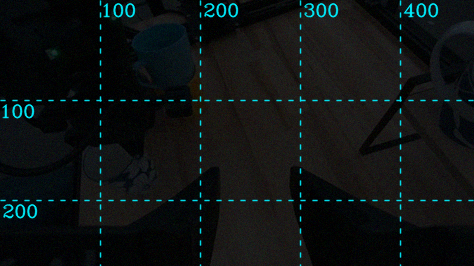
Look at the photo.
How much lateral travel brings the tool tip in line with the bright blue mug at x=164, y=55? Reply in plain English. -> 4.6 inches left, more or less.
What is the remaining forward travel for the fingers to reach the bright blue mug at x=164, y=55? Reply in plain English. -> Around 11.3 inches forward.
